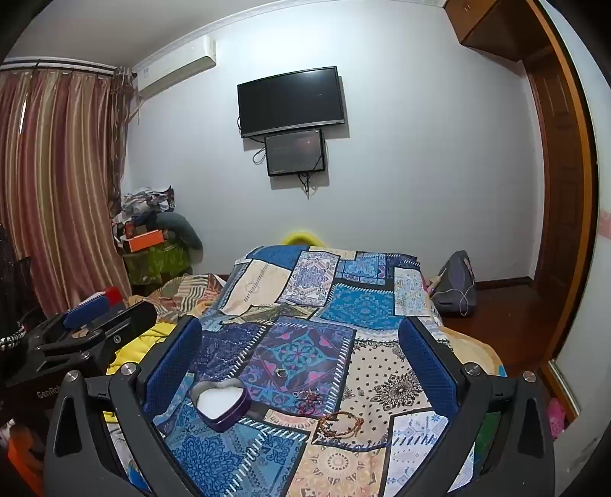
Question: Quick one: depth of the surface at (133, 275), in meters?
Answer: It's about 1.609 m away.

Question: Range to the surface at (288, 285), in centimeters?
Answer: Somewhere near 88.0 cm.

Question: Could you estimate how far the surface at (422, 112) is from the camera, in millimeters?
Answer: I'd say 1243 mm.

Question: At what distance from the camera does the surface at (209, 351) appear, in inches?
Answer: About 18.8 in.

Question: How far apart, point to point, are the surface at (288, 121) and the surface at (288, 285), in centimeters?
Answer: I get 112.5 cm.

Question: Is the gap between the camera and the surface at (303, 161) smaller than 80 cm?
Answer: no

